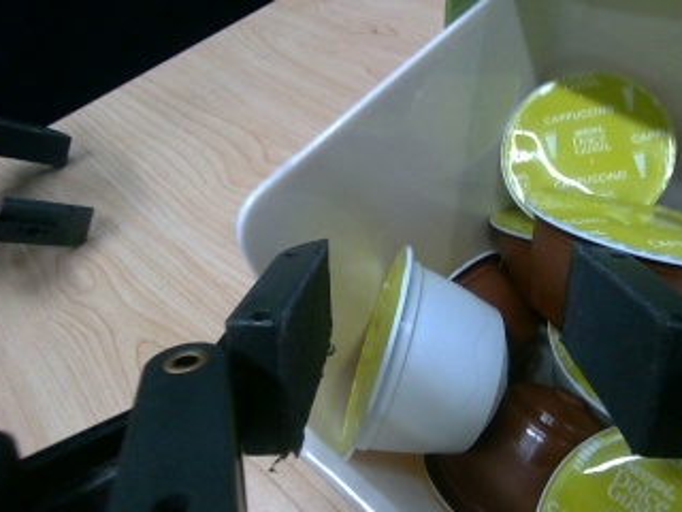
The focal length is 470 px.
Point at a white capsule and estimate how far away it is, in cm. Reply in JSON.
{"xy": [431, 355], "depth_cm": 9.7}
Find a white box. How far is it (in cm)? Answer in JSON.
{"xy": [378, 161], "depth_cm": 11.7}
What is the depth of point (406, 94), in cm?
11.5
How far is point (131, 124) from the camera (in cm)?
34.2
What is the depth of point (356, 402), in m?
0.102
